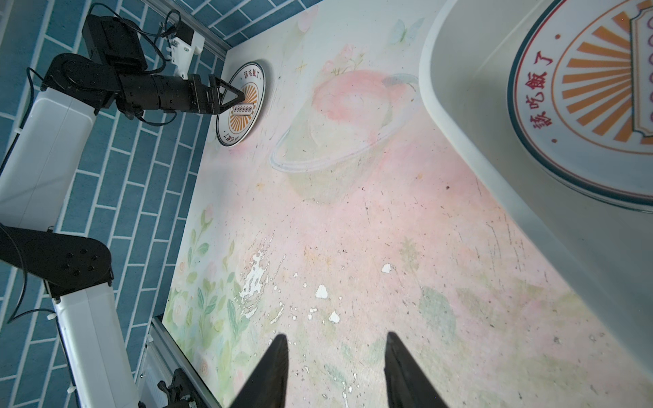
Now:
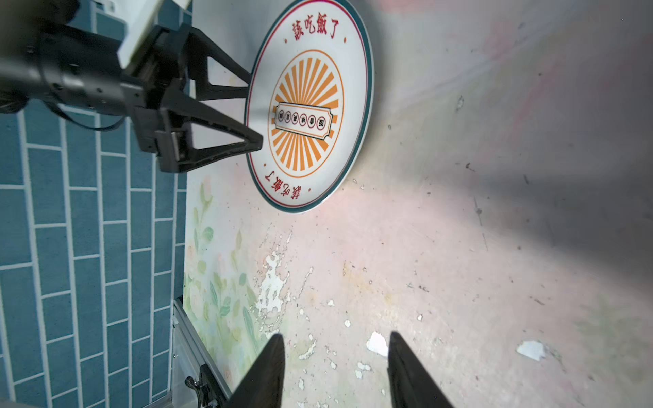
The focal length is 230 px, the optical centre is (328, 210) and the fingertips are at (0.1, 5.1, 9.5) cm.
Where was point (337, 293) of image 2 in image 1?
[300, 267]
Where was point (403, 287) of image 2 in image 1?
[335, 253]
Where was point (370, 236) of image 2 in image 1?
[320, 228]
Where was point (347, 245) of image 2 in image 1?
[307, 236]
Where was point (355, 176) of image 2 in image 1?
[314, 196]
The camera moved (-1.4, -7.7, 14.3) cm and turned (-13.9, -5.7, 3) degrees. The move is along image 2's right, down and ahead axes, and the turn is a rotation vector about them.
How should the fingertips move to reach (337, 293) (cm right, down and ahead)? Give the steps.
Match in image 1: (300, 267)
Lens distortion: small
Corrected for the turn = (300, 267) rotated by (13.9, 5.7, -3) degrees = (325, 211)
Parallax in y = 211 − 293 = -82 px
Pixels from centre = 211 − 210 = 1 px
Depth = (focal length × move down − pixels from centre × move ahead) ÷ parallax = (230 × (-7.7) − 1 × 14.3) ÷ (-82) = (-1771 − 14.3) ÷ (-82) = -1785.3 ÷ (-82) = 21.8 cm
Right of the camera ≈ 0.8 cm
Down from the camera ≈ 7.3 cm
From the fingertips = (right, down, depth) − fingertips = (0.8, 7.3, 21.8) − (0.1, 5.1, 9.5) = (0.7, 2.2, 12.3) cm
Would closing now pinch that exact spot? no
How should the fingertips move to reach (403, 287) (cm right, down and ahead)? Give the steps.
Match in image 1: (335, 253)
Lens distortion: small
Corrected for the turn = (335, 253) rotated by (13.9, 5.7, -3) degrees = (359, 196)
Parallax in y = 196 − 287 = -91 px
Pixels from centre = 196 − 210 = -14 px
Depth = (focal length × move down − pixels from centre × move ahead) ÷ parallax = (230 × (-7.7) − (-14) × 14.3) ÷ (-91) = (-1771 − (-200.2)) ÷ (-91) = -1570.8 ÷ (-91) = 17.3 cm
Right of the camera ≈ 5.6 cm
Down from the camera ≈ 5.4 cm
From the fingertips = (right, down, depth) − fingertips = (5.6, 5.4, 17.3) − (0.1, 5.1, 9.5) = (5.5, 0.3, 7.8) cm
Would closing now pinch that exact spot? no
